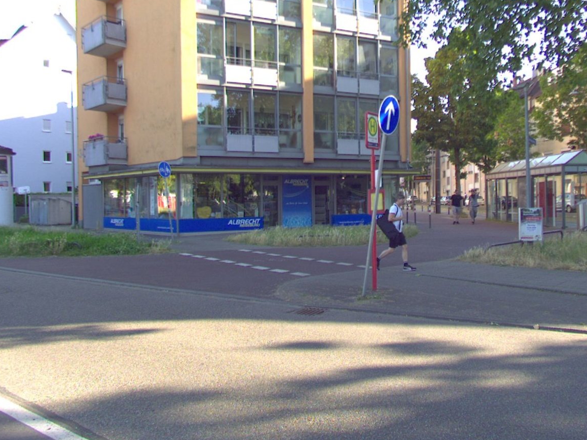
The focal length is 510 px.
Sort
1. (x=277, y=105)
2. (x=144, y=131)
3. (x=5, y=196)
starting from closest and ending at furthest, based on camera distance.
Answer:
(x=277, y=105)
(x=144, y=131)
(x=5, y=196)

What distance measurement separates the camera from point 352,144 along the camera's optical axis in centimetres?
2271

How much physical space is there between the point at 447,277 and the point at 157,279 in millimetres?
6050

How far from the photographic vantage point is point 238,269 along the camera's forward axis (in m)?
12.2

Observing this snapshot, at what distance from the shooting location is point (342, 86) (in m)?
22.4

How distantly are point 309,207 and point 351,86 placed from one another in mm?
5695

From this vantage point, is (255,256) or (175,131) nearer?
(255,256)

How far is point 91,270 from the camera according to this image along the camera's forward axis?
12.4 m

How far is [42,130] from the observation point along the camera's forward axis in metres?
46.6

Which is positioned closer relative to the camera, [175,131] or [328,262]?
[328,262]

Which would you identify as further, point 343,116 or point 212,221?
point 343,116

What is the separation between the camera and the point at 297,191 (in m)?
23.3

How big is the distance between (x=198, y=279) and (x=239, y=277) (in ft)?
2.81

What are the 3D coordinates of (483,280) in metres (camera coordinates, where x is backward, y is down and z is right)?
(-9.69, 1.14, 3.68)

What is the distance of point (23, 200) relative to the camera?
39967mm

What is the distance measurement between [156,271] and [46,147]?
40.3 m

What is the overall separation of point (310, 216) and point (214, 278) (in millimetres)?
12805

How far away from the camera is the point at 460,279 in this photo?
997 centimetres

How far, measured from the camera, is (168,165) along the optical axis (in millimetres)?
18965

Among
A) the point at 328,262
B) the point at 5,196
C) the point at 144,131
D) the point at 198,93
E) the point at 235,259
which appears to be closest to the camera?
the point at 328,262

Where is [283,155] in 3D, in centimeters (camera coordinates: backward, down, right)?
(-2147, -268, -41)

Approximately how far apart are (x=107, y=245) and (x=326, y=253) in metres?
6.64

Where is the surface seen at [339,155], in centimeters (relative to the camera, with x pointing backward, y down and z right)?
(-2253, -282, 207)
